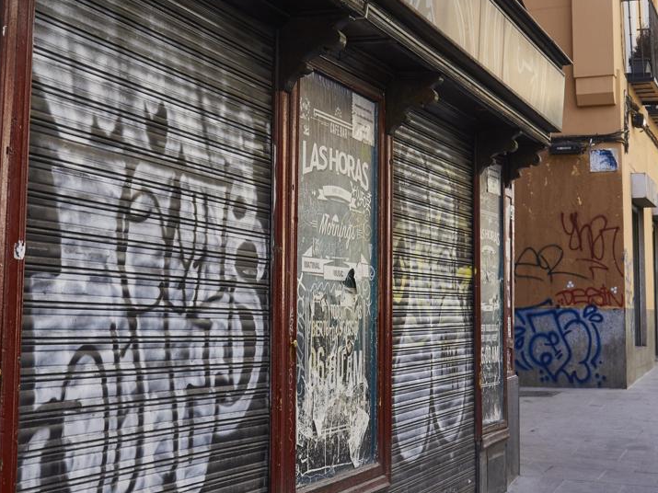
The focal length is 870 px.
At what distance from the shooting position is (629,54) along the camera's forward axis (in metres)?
13.6

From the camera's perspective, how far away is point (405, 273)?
5174mm

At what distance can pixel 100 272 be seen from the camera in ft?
9.33

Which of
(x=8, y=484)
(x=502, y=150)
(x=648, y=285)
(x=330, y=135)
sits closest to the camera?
(x=8, y=484)

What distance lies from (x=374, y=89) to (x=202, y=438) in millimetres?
2314

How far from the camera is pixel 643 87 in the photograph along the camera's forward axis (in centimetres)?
1381

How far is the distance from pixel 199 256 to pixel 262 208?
51 cm

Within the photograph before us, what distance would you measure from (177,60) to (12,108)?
0.89m

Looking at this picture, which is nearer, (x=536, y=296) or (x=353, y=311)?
(x=353, y=311)

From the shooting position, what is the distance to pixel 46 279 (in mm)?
2637

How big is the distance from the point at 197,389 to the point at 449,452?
2836mm

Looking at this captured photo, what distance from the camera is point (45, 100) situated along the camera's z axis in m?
2.66

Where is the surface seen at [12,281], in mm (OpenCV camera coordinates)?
(-876, 99, 2451)

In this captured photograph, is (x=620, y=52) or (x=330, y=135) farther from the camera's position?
(x=620, y=52)

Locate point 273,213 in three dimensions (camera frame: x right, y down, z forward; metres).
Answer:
(-0.24, -0.14, 3.77)

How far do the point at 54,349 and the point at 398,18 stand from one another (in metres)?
2.38

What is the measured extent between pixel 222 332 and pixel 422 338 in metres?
2.22

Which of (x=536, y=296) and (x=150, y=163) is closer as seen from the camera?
(x=150, y=163)

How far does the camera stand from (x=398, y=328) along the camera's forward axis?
199 inches

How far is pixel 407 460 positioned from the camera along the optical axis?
5.05 metres

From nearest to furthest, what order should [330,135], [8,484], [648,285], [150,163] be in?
[8,484]
[150,163]
[330,135]
[648,285]

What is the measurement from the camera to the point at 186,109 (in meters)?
3.27

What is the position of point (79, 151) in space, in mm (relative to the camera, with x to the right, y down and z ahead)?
(-783, -299, 2775)
